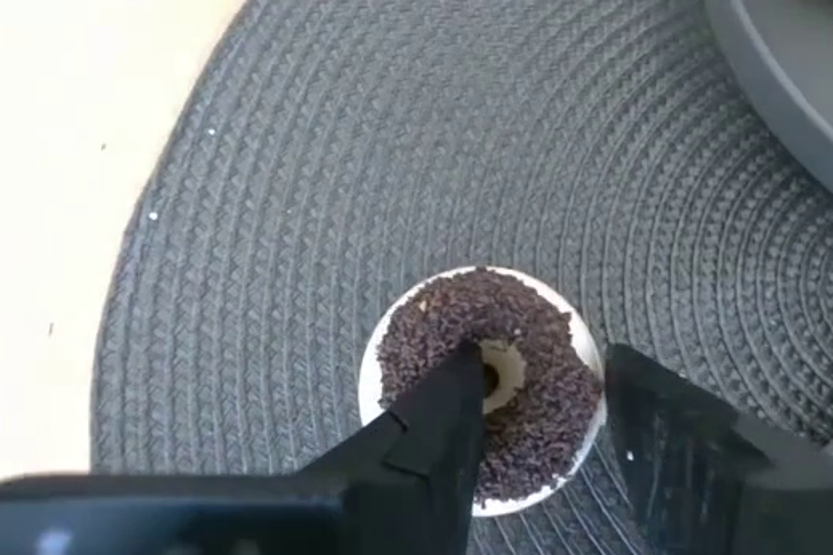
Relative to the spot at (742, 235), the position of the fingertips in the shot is lower.
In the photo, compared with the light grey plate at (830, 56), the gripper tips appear lower.
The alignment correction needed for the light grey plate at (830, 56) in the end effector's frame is 8 cm to the right and 6 cm up.
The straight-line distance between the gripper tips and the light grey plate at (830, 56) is 11 cm.
